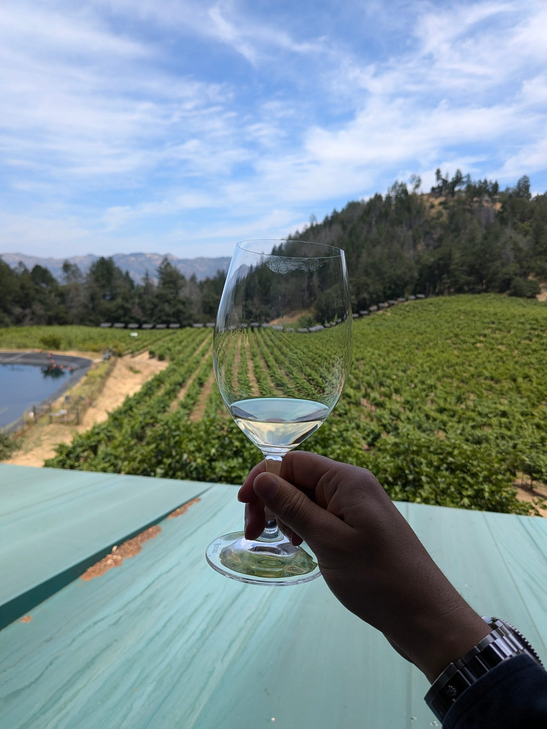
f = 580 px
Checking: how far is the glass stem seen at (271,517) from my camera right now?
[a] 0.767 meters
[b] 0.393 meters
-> b
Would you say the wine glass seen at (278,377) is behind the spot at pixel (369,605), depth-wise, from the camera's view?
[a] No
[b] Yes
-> b
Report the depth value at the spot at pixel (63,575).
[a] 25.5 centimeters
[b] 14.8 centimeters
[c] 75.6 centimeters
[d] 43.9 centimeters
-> d
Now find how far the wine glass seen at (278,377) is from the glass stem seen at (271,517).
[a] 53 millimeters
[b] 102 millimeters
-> b
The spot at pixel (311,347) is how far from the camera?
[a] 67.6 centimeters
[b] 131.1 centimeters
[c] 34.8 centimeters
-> c
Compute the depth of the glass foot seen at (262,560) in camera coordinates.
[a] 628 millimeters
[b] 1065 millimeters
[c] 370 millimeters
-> c
